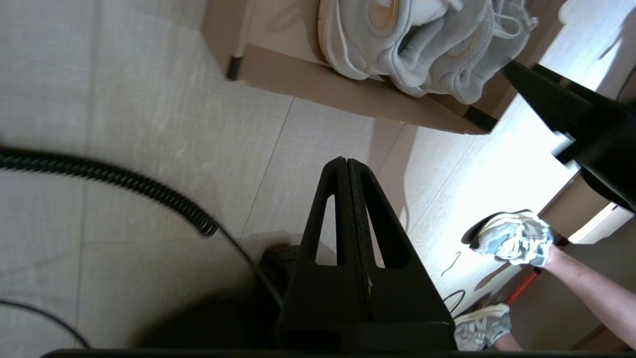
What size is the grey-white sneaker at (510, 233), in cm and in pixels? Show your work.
Real size ≈ 18.0 cm
Edges: (484, 225), (549, 247)
Size in the image = √((549 - 484)² + (247 - 225)²) = 69 px
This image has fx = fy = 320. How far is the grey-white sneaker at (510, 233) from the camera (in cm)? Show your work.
Distance = focal length · real size / size in the image = 320 · 18.0 / 69 = 83.5 cm
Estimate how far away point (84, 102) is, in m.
0.299
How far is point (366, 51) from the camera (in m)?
0.292
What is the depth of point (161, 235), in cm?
42.9
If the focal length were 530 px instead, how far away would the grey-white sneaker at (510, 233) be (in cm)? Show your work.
Distance = focal length · real size / size in the image = 530 · 18.0 / 69 = 138.3 cm
